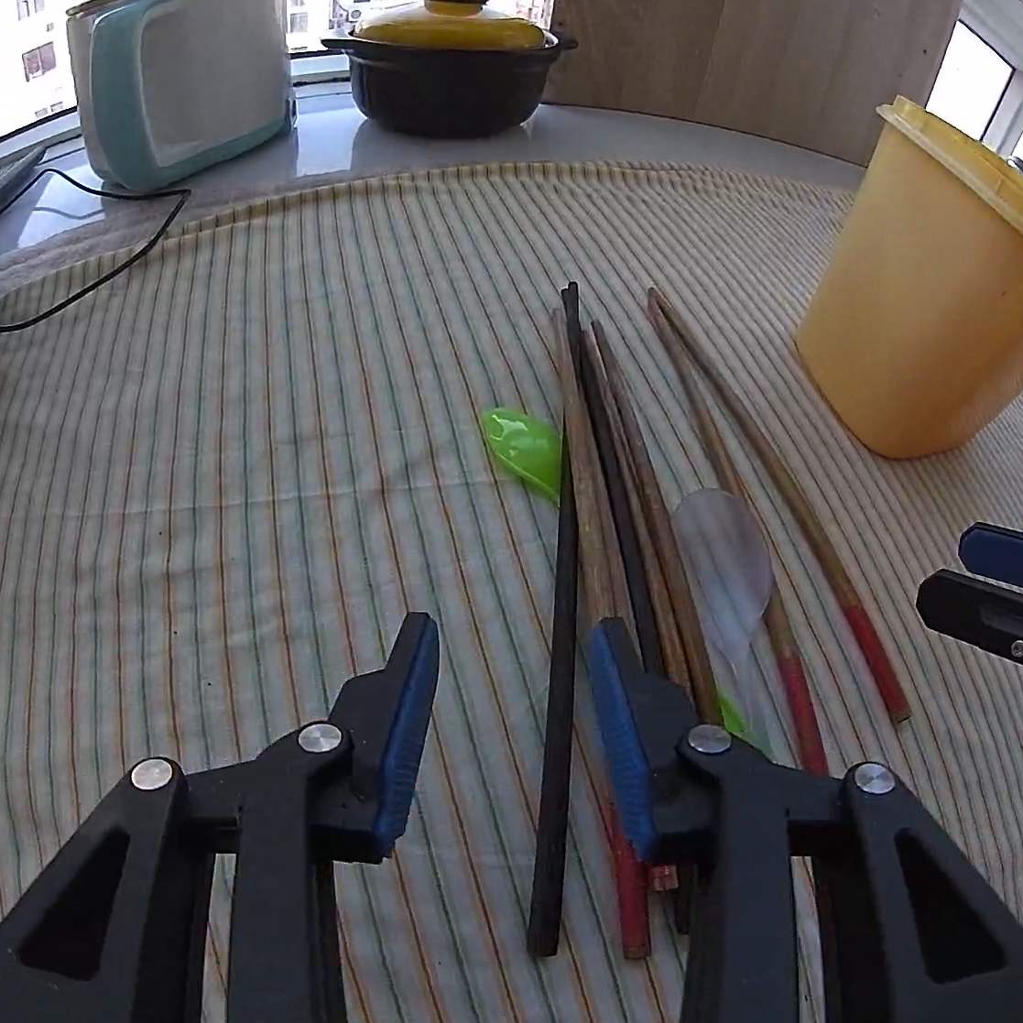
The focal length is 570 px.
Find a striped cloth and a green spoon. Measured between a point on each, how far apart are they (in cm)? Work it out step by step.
Striped cloth: at (182, 508), depth: about 16.8 cm
Green spoon: at (523, 442), depth: about 19.4 cm
Difference in the image plane: about 11.6 cm
Depth difference = 19.4 - 16.8 = 2.6 cm
Straight-line distance = sqrt(difference in the image plane^2 + depth difference^2) = sqrt(11.6^2 + 2.6^2) = 11.9 cm
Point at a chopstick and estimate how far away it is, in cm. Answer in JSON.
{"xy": [843, 591], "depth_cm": 18.1}
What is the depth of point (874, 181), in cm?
17.1
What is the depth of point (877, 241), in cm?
17.8
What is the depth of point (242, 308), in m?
0.222
